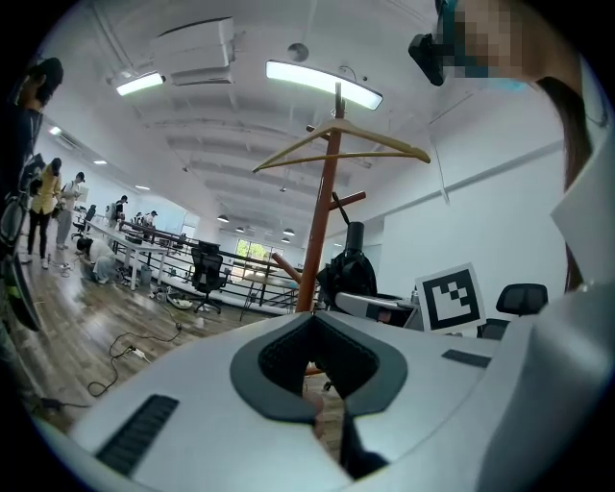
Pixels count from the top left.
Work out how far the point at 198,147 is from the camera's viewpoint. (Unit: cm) 266.6 cm.
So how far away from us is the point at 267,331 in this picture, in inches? 2.9 in.
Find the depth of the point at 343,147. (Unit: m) 2.384 m.
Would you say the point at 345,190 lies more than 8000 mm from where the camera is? No.
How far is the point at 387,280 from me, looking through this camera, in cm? 173.4 cm.
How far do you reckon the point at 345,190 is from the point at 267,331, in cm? 413.0 cm.
